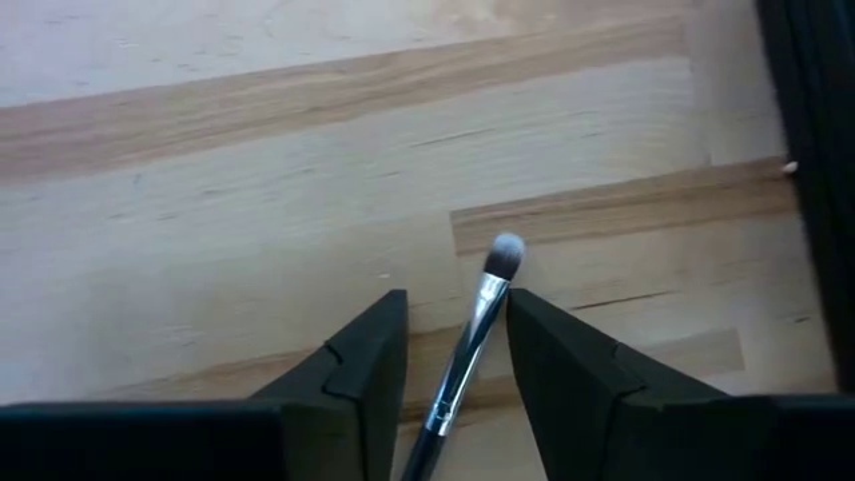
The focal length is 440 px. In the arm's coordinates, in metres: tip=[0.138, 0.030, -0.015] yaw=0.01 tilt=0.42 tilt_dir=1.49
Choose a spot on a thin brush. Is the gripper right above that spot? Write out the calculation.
Thin brush: pixel (470, 333)
Spot straight below the gripper: (464, 309)
Gap right in the picture ≈ 0.001 m
Gap up in the picture ≈ -0.006 m
Picture right, in the arm's axes = (cos(yaw), sin(yaw)) = (cos(0.01), sin(0.01)) = (1.000, 0.010)
Picture up, in the arm's axes = (-sin(yaw), cos(yaw)) = (-0.010, 1.000)
Move = gap right × picture right + gap up × picture up = 0.001 × (1.000, 0.010) + (-0.006) × (-0.010, 1.000) = (0.001, -0.006) m
Target = tip + move = (0.138, 0.030) + (0.001, -0.006) = (0.139, 0.024) m
Distance to move = √(0.001² + (-0.006)²) = 0.006 m
Lined up (within 0.02 m)? 0.006 < 0.02, so yes
